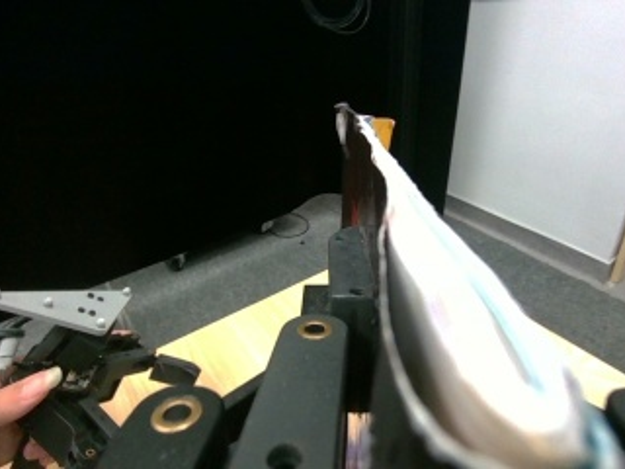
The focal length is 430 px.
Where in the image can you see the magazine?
(442, 301)

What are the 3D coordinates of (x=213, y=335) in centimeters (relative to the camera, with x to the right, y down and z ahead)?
(-11.8, 12.2, 52.0)

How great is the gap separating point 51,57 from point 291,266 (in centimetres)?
97.8

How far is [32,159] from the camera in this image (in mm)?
1135

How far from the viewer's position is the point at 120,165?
1.275 metres

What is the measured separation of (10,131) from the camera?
1.079 metres

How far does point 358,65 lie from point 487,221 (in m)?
0.827

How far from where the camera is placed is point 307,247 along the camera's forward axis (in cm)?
175.4

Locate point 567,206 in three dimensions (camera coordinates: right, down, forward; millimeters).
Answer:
(894, -99, 1430)

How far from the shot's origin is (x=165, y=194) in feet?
4.617

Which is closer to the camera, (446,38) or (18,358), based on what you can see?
(18,358)

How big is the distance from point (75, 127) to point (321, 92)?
800 mm

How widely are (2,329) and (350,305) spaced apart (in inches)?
12.52

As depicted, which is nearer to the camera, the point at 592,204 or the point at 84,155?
the point at 84,155

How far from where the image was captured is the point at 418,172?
1634 mm

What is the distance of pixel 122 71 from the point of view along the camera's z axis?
114.9cm

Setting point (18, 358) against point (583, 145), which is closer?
point (18, 358)

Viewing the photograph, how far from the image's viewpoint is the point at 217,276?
1624mm
